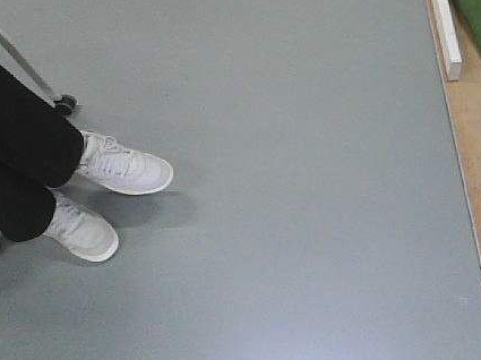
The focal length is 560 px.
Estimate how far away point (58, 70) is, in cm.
181.6
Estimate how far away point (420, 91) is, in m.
1.71
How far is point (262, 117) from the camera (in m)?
1.66
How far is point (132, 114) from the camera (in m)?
1.68
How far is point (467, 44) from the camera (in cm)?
181.6
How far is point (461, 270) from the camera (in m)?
1.37
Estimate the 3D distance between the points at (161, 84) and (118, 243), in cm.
55.5
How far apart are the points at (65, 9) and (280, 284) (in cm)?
132.8
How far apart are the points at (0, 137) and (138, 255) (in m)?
0.47
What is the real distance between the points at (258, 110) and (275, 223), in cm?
38.6
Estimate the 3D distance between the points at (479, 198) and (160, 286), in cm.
82.9
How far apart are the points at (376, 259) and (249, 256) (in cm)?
31.3
